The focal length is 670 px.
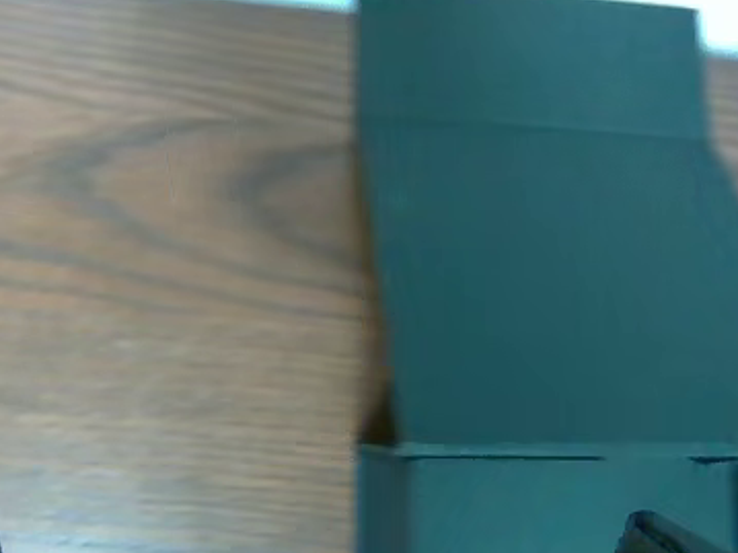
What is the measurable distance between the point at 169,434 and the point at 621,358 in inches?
7.79

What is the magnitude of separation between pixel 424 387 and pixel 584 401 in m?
0.06

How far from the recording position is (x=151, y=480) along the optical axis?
0.955ft

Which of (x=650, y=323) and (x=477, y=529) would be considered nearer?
(x=650, y=323)

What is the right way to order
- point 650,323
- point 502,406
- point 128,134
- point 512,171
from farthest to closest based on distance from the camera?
point 512,171 → point 128,134 → point 650,323 → point 502,406

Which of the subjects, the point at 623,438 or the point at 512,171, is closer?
the point at 623,438

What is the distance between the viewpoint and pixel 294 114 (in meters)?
0.34

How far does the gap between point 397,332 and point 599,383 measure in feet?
0.27

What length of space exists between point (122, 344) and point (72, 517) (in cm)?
8.0

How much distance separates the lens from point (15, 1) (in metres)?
0.32

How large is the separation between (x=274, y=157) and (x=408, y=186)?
0.225ft

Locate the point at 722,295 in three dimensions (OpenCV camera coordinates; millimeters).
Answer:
(157, 9, 316)

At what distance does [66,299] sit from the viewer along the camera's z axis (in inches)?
11.69

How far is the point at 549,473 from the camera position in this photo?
33.5 cm

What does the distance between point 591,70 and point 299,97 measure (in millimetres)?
161

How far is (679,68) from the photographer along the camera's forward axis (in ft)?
1.29

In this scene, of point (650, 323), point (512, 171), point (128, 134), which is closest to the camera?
point (650, 323)

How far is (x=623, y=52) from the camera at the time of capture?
0.39 m

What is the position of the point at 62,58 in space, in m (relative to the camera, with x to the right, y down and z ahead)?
(-0.151, -0.107, 0.318)

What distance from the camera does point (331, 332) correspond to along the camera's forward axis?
324 millimetres

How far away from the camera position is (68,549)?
277 mm

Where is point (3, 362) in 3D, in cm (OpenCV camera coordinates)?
(-16.6, 3.9, 28.5)
